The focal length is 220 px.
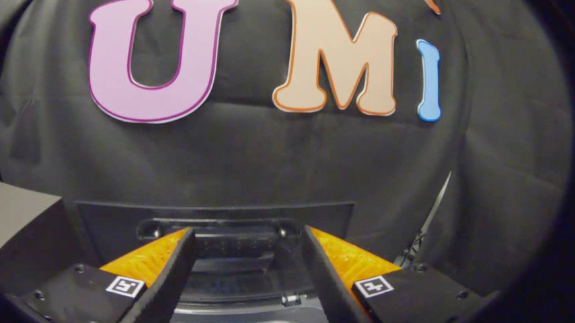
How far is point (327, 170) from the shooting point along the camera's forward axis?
0.460 metres

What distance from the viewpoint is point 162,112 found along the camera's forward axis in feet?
1.047

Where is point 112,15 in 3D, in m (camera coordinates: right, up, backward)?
(-0.312, 0.310, -0.216)

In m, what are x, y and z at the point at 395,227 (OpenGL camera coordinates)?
(0.357, -0.247, -0.628)

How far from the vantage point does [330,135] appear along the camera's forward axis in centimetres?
43.6

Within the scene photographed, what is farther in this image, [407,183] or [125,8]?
[407,183]

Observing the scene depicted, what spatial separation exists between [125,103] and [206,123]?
15.6 centimetres

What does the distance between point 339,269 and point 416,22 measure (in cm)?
74.2

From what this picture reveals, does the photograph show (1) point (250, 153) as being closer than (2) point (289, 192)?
Yes

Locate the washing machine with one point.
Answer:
[238, 271]

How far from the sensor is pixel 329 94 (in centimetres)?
40.3

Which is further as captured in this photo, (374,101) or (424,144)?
(424,144)

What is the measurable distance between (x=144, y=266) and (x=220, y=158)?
1.020 ft

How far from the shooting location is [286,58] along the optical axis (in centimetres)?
35.6

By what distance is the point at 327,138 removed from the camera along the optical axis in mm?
436

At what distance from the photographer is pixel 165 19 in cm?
26.4

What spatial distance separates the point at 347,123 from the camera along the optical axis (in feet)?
1.446

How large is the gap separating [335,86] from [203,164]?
30.0cm
